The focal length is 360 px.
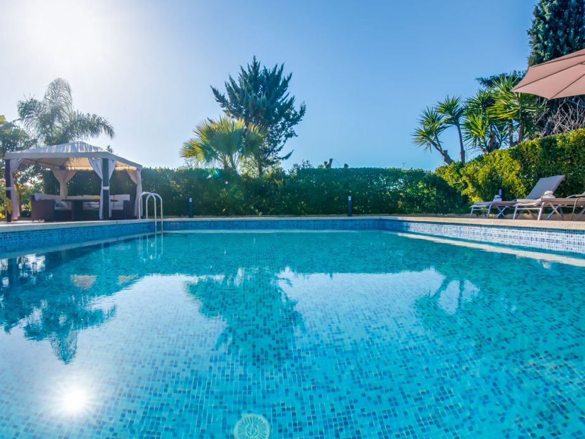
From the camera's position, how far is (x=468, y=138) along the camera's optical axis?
1547 cm

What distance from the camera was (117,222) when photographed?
887cm

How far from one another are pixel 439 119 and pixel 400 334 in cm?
1555

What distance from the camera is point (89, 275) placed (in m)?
4.07

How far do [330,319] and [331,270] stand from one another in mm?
1786

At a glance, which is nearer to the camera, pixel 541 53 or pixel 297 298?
pixel 297 298

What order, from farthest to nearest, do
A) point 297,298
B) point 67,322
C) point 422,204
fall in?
point 422,204, point 297,298, point 67,322

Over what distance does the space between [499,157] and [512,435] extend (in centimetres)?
1139

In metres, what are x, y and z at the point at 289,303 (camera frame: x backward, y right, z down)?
(-3.00, -0.03, 0.69)

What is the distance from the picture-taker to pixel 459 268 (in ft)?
14.8

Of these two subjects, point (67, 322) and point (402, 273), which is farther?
point (402, 273)

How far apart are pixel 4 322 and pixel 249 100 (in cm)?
2294

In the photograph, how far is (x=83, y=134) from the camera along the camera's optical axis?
17558 millimetres

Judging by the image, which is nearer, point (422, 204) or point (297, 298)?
point (297, 298)

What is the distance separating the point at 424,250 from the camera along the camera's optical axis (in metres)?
6.14

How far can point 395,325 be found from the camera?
97.9 inches

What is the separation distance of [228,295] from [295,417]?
72.7 inches

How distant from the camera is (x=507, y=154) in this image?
10759 millimetres

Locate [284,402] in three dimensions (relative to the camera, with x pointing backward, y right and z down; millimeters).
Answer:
(-1594, -39, 797)

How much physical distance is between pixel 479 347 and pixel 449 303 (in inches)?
35.2

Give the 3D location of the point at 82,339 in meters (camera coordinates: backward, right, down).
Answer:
(-2.18, -1.29, 0.73)

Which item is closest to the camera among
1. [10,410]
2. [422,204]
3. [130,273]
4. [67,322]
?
[10,410]

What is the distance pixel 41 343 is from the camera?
82.7 inches
